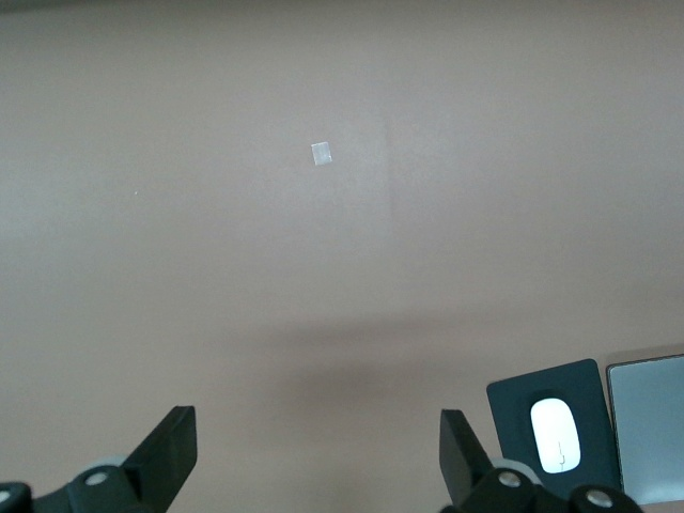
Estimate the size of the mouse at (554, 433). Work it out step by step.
Real span ≈ 11.1 cm
Edge pixels: (548, 397), (562, 471)
Span in the image = √((562 - 548)² + (471 - 397)²) = 75 px
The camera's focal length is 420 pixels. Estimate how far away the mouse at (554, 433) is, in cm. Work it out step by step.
Distance = focal length × real span / span in the image = 420 × 11.1 / 75 = 62.2 cm
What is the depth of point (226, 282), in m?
0.611
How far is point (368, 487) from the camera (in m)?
0.630
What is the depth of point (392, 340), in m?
0.607
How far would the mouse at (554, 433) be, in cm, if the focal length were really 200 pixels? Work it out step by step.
Distance = focal length × real span / span in the image = 200 × 11.1 / 75 = 29.6 cm
